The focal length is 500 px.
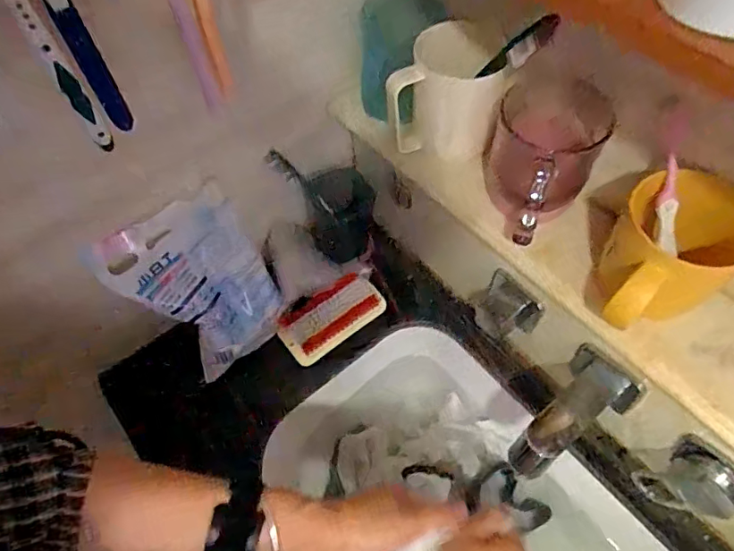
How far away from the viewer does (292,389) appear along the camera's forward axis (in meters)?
0.602

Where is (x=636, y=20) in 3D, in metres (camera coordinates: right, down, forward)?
(0.177, -0.167, 0.329)

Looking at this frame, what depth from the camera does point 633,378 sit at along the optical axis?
1.481ft

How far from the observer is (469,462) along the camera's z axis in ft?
1.958

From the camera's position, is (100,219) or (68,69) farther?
(100,219)

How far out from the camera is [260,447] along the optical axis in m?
0.587

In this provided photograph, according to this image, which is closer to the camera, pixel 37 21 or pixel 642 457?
pixel 37 21

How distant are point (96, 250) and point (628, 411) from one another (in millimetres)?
525

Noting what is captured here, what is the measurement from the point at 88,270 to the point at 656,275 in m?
0.483

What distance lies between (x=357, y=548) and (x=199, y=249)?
13.14 inches

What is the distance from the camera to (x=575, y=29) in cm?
34.5

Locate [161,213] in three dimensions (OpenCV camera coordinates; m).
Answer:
(-0.203, -0.061, 0.497)

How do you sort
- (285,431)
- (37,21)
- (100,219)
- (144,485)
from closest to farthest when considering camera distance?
(37,21) → (144,485) → (100,219) → (285,431)

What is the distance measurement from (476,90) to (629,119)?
4.65 inches

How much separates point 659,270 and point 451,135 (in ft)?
0.693

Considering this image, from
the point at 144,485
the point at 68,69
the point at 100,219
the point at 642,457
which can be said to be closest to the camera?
the point at 68,69

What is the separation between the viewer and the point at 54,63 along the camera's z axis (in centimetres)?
27.6

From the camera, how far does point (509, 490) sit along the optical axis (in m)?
0.605

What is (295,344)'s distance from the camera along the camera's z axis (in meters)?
0.605

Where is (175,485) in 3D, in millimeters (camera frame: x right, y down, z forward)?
(-134, 146, 351)

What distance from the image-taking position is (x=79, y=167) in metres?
0.410

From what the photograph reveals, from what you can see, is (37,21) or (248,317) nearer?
(37,21)

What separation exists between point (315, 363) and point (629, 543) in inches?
15.69
